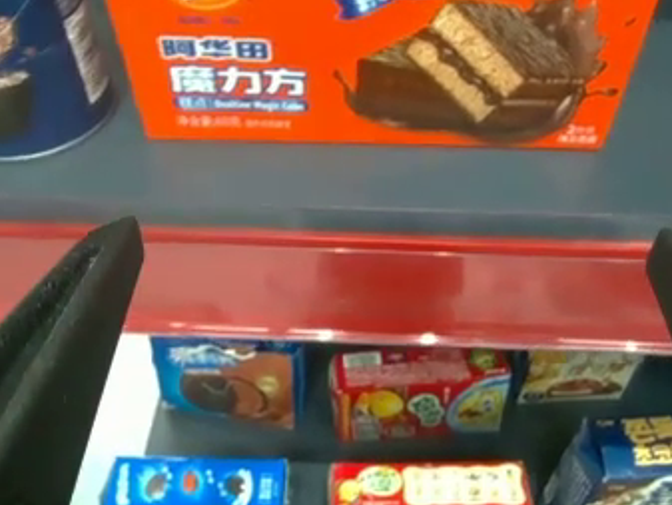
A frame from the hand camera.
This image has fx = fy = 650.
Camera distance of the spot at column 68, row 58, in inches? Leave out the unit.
9.2
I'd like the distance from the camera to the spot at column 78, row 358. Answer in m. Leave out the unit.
0.096
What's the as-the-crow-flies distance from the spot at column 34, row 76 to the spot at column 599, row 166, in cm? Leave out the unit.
20.5
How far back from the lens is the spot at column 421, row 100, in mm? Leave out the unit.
233
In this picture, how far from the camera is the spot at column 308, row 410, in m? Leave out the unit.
0.608
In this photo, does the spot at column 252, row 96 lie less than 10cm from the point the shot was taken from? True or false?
false
